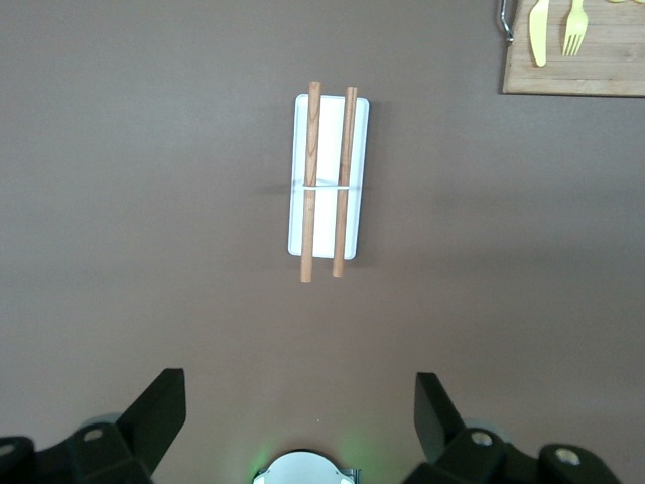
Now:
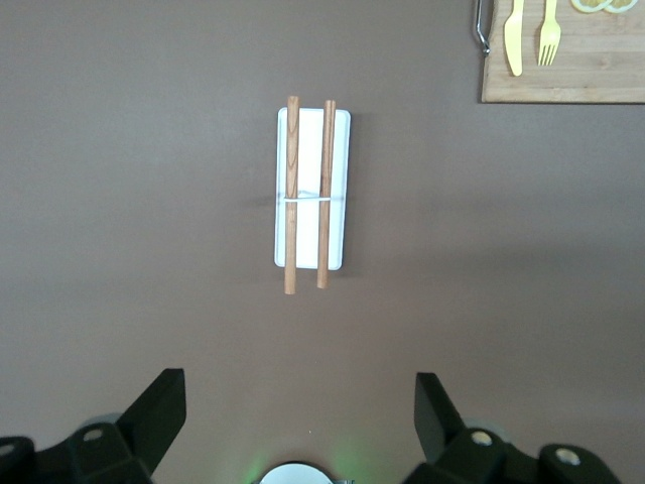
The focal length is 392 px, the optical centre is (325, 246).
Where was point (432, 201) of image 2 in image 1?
[449, 192]
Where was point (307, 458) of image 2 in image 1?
[315, 446]
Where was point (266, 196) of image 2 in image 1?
[281, 183]
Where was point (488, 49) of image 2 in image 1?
[511, 38]
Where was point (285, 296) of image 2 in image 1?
[300, 285]
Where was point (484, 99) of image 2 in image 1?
[505, 89]
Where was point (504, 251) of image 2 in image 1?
[519, 245]
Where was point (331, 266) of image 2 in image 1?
[346, 256]
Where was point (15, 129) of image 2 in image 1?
[28, 110]
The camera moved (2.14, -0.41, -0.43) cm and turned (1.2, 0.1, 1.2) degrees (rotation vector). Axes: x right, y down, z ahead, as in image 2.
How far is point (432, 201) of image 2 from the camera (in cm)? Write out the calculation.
In image 1: (449, 192)
Lens distortion: small
Corrected for the turn = (449, 192) rotated by (-1.2, -0.1, -1.2) degrees = (447, 198)
Disparity in x = 447 − 432 = 15 px
Pixels from centre = 447 − 325 = 122 px
Depth = (focal length × move right − pixels from centre × move ahead) / disparity = (392 × 2.14 − 122 × (-0.43)) / 15 = (838.88 − (-52.46)) / 15 = 891.34 / 15 = 59.4 cm
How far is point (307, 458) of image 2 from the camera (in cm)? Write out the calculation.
In image 1: (315, 446)
Lens distortion: small
Corrected for the turn = (315, 446) rotated by (-1.2, -0.1, -1.2) degrees = (319, 457)
Disparity in x = 319 − 307 = 12 px
Pixels from centre = 319 − 325 = -6 px
Depth = (focal length × move right − pixels from centre × move ahead) / disparity = (392 × 2.14 − (-6) × (-0.43)) / 12 = (838.88 − 2.58) / 12 = 836.3 / 12 = 69.7 cm
